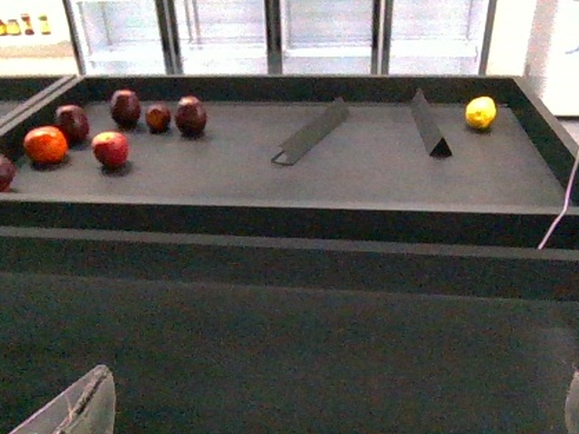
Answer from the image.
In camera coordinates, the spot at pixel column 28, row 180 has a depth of 1115 mm.
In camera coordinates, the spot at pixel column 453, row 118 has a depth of 1379 mm.
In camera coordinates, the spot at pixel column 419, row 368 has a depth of 646 mm.
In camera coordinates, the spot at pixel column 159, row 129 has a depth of 1324 mm.
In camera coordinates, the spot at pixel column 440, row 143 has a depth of 1164 mm.
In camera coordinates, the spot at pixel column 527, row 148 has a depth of 1191 mm.
